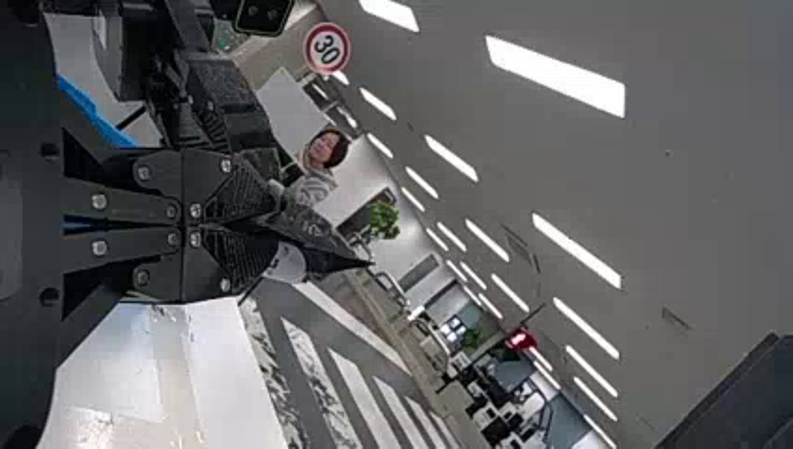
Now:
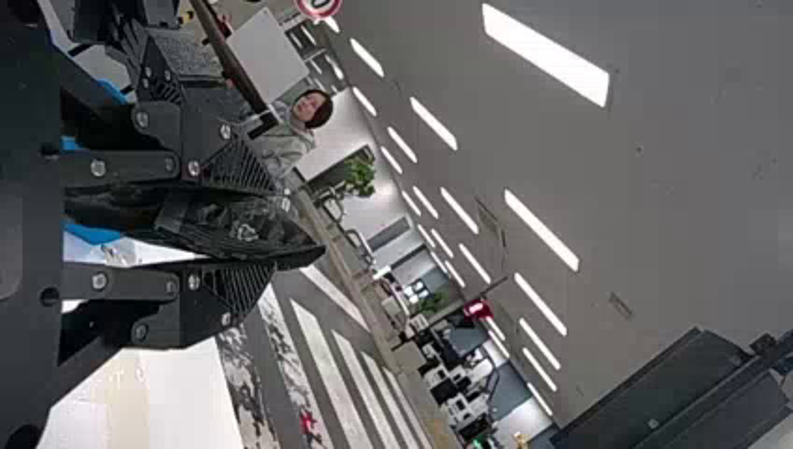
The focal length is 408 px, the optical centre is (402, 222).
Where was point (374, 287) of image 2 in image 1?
[411, 328]
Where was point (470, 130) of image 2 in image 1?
[488, 160]
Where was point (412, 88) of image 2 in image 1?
[424, 127]
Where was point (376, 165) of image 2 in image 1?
[399, 206]
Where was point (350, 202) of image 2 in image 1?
[377, 246]
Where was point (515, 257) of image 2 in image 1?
[551, 281]
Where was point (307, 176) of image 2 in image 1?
[332, 225]
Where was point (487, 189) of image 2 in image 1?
[514, 216]
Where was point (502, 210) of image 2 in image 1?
[531, 234]
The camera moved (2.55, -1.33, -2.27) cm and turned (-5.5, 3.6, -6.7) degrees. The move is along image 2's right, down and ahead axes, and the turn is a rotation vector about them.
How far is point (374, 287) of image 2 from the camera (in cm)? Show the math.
In image 1: (411, 328)
Lens distortion: small
With the camera's turn undone = (411, 328) rotated by (5.5, -3.6, 6.7) degrees = (376, 286)
Shift in x = 376 - 374 = 2 px, too small to triangulate
Depth by eye ≈ 783.6 cm
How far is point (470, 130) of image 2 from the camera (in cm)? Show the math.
In image 1: (488, 160)
Lens distortion: small
With the camera's turn undone = (488, 160) rotated by (5.5, -3.6, 6.7) degrees = (472, 129)
Shift in x = 472 - 470 = 2 px, too small to triangulate
Depth by eye ≈ 510.9 cm
